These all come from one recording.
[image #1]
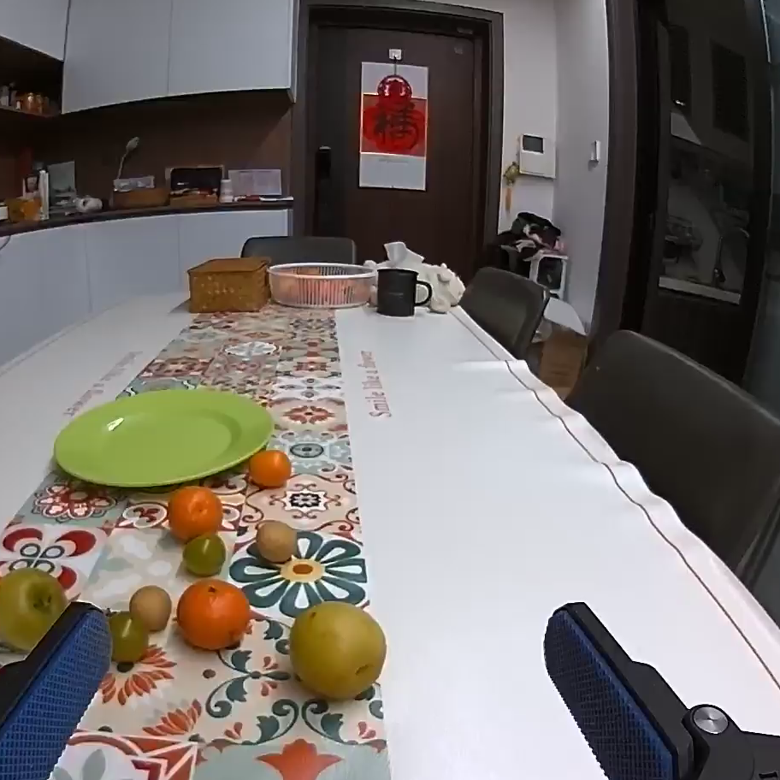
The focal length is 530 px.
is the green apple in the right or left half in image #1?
left
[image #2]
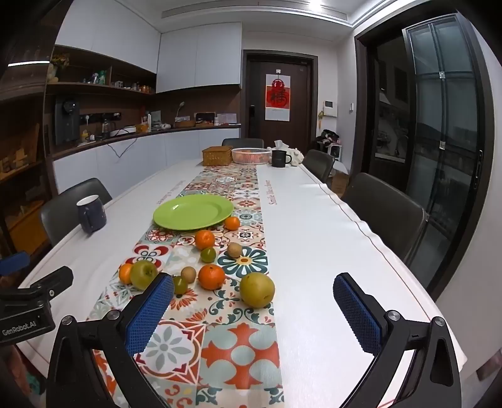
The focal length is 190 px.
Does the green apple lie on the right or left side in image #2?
left
